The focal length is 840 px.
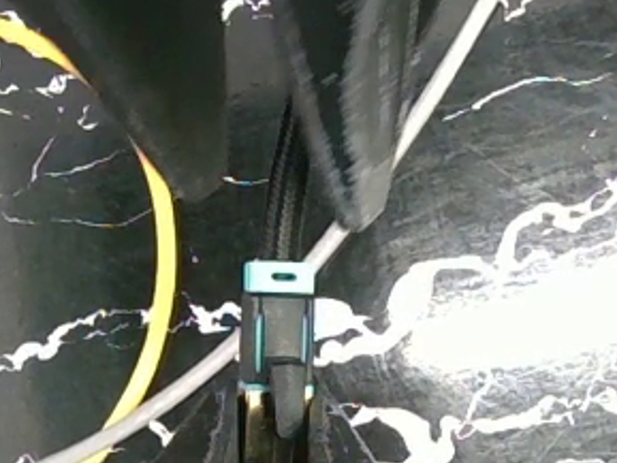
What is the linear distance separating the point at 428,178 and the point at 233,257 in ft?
0.225

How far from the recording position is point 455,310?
0.266 metres

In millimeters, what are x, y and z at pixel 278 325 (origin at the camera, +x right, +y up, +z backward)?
(-5, -16, -137)

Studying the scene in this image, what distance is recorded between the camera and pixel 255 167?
28.2cm

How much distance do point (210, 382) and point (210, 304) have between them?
0.026 metres

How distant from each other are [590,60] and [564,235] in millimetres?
58

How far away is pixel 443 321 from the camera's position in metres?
0.266

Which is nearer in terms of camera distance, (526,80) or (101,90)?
(101,90)

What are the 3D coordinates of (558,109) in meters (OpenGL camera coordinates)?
(0.080, 0.039, -0.275)

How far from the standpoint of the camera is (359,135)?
11.5cm

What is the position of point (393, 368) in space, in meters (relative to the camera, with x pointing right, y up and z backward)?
(0.027, -0.044, -0.265)

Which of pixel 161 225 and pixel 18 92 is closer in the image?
pixel 161 225

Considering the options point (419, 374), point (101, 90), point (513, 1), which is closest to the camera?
point (101, 90)

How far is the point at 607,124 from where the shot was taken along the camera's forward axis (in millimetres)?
272

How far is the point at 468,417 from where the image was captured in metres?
0.259

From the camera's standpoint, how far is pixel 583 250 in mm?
265

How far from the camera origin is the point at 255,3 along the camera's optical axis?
0.960 ft

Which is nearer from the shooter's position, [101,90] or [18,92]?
[101,90]

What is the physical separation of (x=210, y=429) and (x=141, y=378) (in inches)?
5.89

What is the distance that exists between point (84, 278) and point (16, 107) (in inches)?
2.63

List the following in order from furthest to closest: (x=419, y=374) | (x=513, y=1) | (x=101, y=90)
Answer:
(x=513, y=1) > (x=419, y=374) > (x=101, y=90)

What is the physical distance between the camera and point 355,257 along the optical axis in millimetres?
273

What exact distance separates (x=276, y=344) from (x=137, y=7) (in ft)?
0.184
